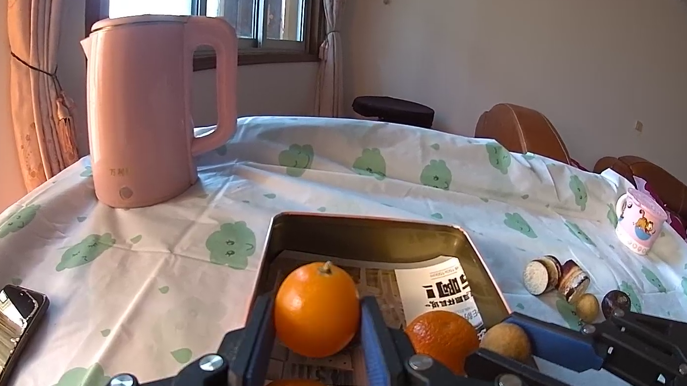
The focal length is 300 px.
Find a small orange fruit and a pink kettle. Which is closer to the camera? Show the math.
Small orange fruit: at (317, 304), depth ≈ 10.7 cm
Pink kettle: at (141, 99), depth ≈ 25.4 cm
Depths: 10.7 < 25.4
Closer to the camera: small orange fruit
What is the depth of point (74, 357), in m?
0.14
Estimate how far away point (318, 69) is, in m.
2.10
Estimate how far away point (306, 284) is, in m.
0.11
